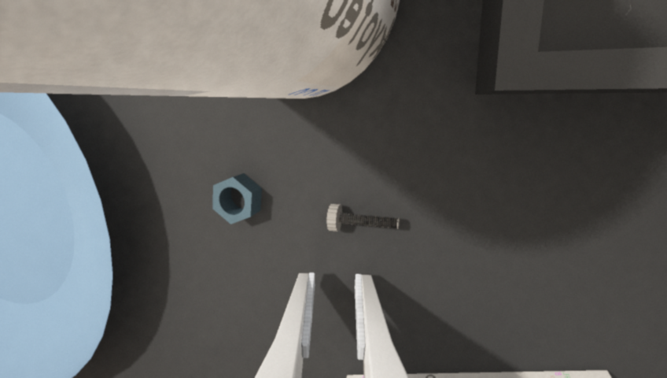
> Please report the distance between the lens and the bolt at (349,218). Answer in cm. Tell me briefly.
Somewhere near 12.8 cm.
> Estimate, in the real 3D scene, the distance from the bolt at (349,218) to the nut at (227,203). Answer in cm. Tell me briefly.
Looks like 4.9 cm.
> From where this photo was taken, how far away is the surface at (17,287), in cm? Tell me briefly.
Depth: 18.9 cm.
> Distance from camera: which is greater, the surface at (577,155) or the surface at (202,259)? Answer in a sentence.
The surface at (202,259) is more distant.
> Give me the range from the camera to the nut at (227,203). Answer in cm. Tell me briefly.
Approximately 14.3 cm.
> For this photo, is the surface at (236,320) or the surface at (52,107) closer to the camera? Answer in a sentence.
The surface at (52,107) is nearer the lens.
> Checking: how far is the surface at (393,38) from my camera right now, in cm? Tell me briefly.
Estimated at 11.7 cm.
> The surface at (101,121) is how far from the camera, in cm? Answer in a sentence.
It's roughly 15.6 cm from the lens.
